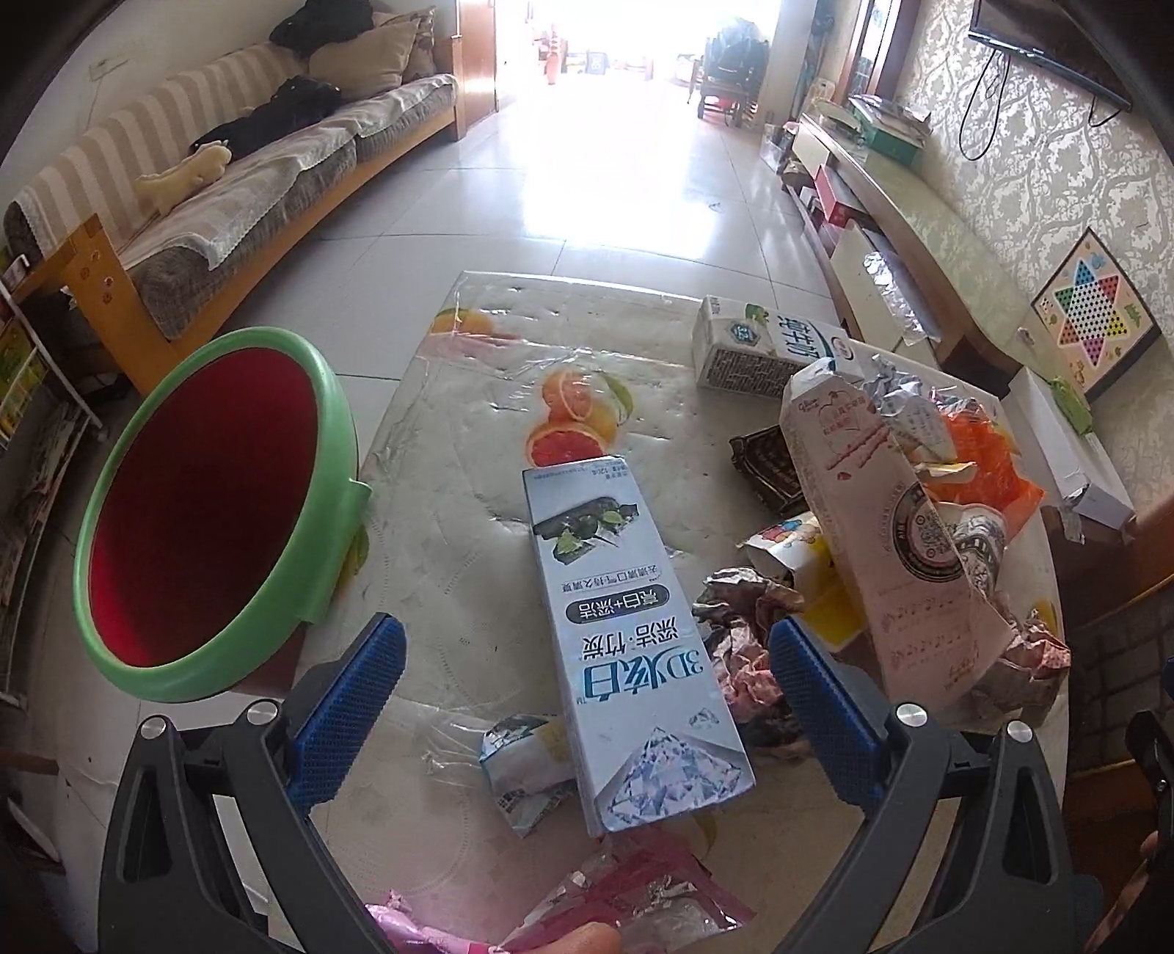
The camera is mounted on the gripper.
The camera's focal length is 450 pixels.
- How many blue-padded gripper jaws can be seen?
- There are two blue-padded gripper jaws.
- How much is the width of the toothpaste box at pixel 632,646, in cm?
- ~4.8 centimeters
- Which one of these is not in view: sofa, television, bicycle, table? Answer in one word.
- Bicycle
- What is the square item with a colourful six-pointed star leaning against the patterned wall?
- It is a Chinese checkers board.
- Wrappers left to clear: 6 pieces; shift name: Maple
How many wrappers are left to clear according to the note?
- 6 pieces
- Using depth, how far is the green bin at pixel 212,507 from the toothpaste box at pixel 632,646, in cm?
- ~38.9 centimeters
